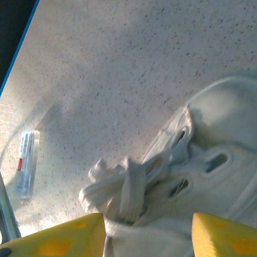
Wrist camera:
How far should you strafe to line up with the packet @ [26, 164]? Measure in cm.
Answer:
left by 21.8
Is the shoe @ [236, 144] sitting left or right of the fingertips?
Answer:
right
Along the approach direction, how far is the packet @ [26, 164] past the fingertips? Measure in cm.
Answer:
27.8
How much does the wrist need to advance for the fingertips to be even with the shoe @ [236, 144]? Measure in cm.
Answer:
6.0
